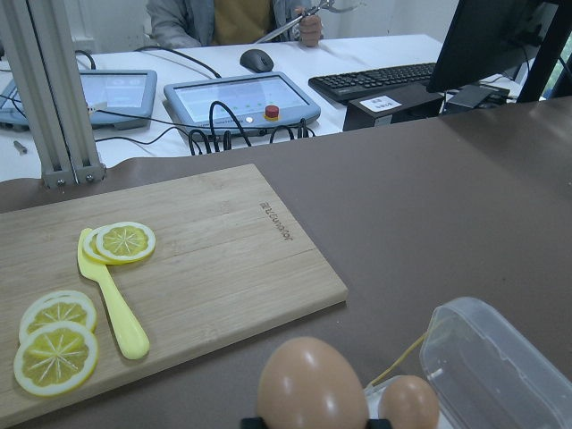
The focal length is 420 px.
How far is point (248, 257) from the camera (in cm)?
44.4
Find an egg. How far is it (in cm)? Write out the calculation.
Location: (308, 386)
Opposite edges: (259, 382), (359, 382)
Span in the image = 359 - 259 = 100 px
Actual span: about 3.7 cm
Distance = focal length * actual span / span in the image = 420 * 3.7 / 100 = 15.5 cm
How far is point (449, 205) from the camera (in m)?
0.575
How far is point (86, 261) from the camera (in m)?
0.410
